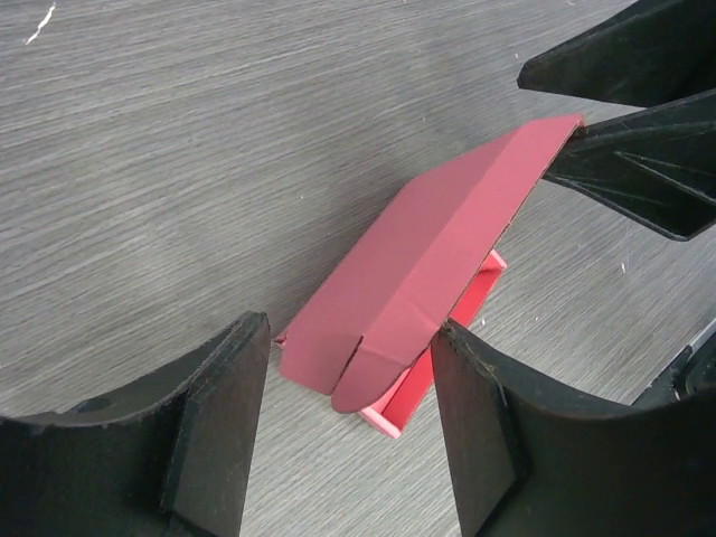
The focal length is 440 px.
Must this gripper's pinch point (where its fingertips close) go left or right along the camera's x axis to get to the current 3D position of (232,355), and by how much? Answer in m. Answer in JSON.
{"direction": "left", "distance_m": 0.027}

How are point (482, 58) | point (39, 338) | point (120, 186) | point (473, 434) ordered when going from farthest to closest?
point (482, 58), point (120, 186), point (39, 338), point (473, 434)

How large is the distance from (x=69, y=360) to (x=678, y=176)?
272 millimetres

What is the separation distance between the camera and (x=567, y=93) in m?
0.23

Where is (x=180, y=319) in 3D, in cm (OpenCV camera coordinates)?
(-8.8, 2.4, 21.6)

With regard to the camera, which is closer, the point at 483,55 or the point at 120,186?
the point at 120,186

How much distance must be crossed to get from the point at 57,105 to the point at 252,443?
186 mm

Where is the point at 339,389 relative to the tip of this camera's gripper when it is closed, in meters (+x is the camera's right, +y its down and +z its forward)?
(-0.003, 0.022, 0.001)

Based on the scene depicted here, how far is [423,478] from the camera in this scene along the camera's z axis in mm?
262

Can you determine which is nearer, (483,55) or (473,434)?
(473,434)

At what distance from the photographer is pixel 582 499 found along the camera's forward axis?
57mm

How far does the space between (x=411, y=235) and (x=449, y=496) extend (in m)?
0.18

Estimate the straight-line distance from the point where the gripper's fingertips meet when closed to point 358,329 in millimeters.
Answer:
5

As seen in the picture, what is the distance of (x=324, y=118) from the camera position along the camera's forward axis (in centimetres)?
26.3

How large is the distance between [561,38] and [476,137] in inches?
5.67

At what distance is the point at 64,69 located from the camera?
0.678 ft

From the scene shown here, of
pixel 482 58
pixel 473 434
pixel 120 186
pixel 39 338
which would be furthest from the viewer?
pixel 482 58

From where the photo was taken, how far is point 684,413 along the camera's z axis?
0.04m

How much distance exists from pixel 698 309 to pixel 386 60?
366mm

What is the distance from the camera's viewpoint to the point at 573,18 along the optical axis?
1.239 feet

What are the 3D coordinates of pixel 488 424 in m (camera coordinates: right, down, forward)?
(0.025, 0.030, 0.085)

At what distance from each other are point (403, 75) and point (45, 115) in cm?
20.6

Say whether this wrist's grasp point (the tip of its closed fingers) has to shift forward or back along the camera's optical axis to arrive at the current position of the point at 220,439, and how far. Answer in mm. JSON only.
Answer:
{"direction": "back", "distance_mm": 55}

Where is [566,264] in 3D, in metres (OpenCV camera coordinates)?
(0.160, -0.005, 0.336)

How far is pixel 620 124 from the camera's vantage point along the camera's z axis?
0.17 metres

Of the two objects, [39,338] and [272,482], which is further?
[272,482]

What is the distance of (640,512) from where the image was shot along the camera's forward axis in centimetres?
4.6
